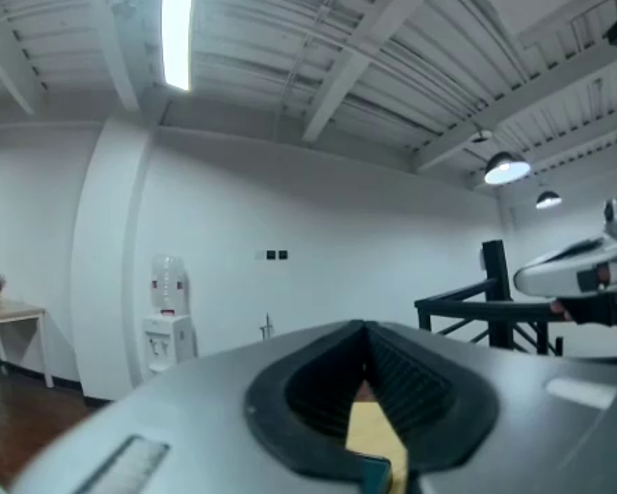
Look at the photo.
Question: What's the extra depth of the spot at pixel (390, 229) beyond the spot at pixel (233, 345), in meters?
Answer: 0.70 m

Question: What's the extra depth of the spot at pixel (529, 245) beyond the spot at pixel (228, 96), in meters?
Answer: 1.51 m

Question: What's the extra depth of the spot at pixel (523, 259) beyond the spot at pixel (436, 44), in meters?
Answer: 2.44 m

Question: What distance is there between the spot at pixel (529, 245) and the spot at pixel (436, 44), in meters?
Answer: 5.20 m

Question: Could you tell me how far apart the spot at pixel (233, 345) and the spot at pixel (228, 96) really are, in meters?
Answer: 2.34 m

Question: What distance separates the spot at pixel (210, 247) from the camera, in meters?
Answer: 1.82 m

